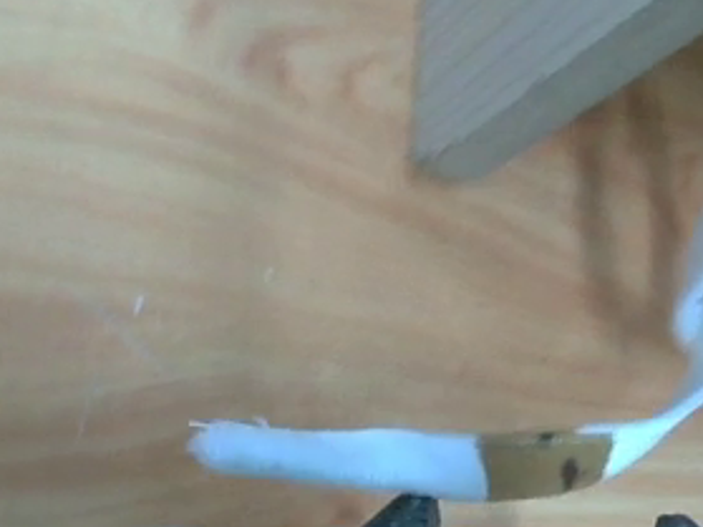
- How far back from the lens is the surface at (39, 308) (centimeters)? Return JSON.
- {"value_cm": 18.5}
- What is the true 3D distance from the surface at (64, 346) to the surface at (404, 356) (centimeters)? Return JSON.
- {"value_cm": 6.6}
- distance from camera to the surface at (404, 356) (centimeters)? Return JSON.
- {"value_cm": 21.0}
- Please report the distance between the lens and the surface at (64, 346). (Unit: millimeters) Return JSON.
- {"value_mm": 185}
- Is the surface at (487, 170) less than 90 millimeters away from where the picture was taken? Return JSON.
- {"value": false}
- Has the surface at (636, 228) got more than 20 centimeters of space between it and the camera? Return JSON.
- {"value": true}
